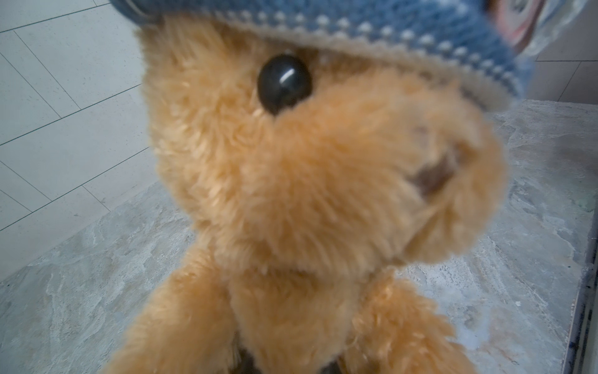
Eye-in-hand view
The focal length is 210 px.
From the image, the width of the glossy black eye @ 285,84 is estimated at 0.013 m.
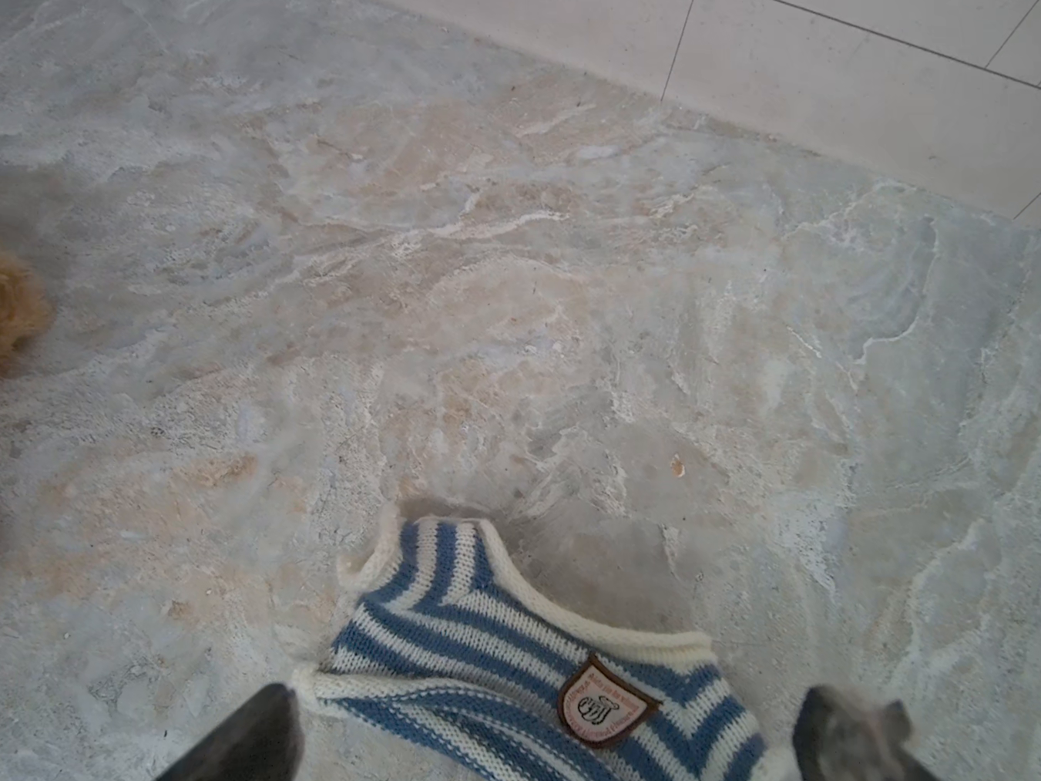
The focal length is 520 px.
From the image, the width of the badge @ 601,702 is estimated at 0.033 m.
